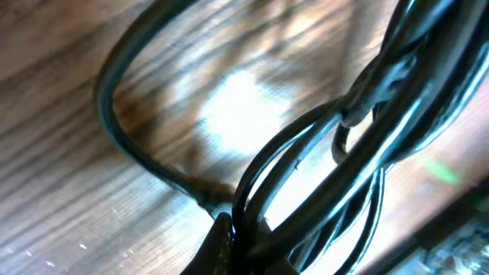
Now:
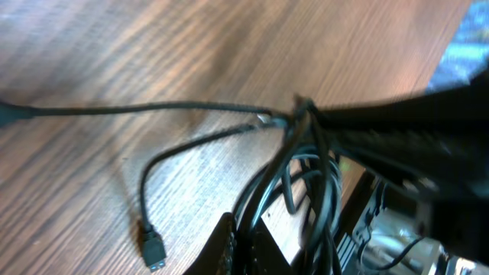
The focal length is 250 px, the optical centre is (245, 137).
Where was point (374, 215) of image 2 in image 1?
[467, 242]
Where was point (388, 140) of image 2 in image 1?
moved
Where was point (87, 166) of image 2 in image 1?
[236, 47]
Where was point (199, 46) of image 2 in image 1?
out of view
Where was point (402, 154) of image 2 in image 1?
moved
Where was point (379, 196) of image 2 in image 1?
[486, 224]
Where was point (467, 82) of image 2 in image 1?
moved
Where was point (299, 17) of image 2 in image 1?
out of view
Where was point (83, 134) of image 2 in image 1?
out of view
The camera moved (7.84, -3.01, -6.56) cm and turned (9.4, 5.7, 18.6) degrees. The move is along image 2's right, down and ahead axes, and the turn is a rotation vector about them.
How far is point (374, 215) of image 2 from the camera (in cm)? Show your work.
In image 1: (467, 242)
Lens distortion: small
Without the rotation = (467, 242) rotated by (-9.4, -5.7, -18.6) degrees = (464, 208)
Disparity in x = 464 - 374 = 90 px
Pixels from centre = 464 - 245 = 219 px
Depth = (focal length * move right - pixels from centre * move ahead) / disparity = (250 * 7.84 - 219 * (-6.56)) / 90 = (1960 - (-1436.64)) / 90 = 3396.64 / 90 = 37.7 cm
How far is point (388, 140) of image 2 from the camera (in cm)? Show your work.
In image 1: it moved, so can't triangulate
Depth by eye ≈ 11.6 cm
